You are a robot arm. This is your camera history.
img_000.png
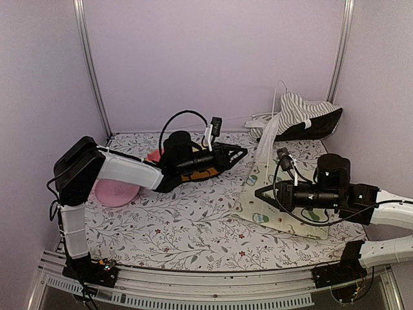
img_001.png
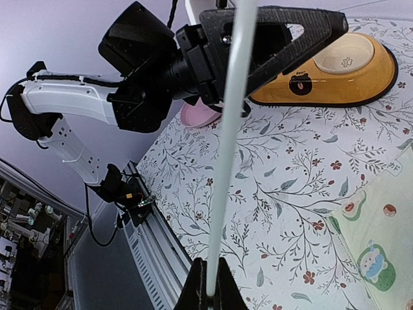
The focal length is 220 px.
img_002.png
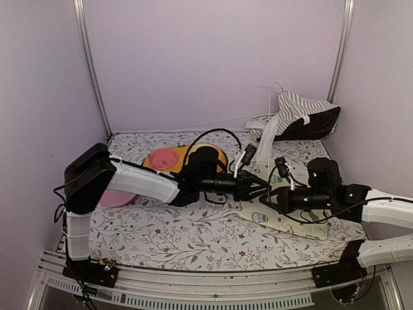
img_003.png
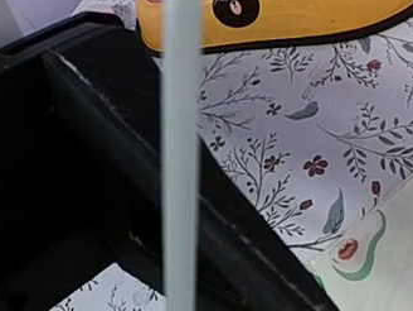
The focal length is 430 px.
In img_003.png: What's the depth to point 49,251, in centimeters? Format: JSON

{"result_cm": 10.7}

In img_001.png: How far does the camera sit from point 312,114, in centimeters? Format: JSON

{"result_cm": 37.5}

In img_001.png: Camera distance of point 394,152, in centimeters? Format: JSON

{"result_cm": 23.8}

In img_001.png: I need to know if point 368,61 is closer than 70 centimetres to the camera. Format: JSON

{"result": true}

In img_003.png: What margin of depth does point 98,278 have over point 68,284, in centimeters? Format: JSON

{"result_cm": 24.0}

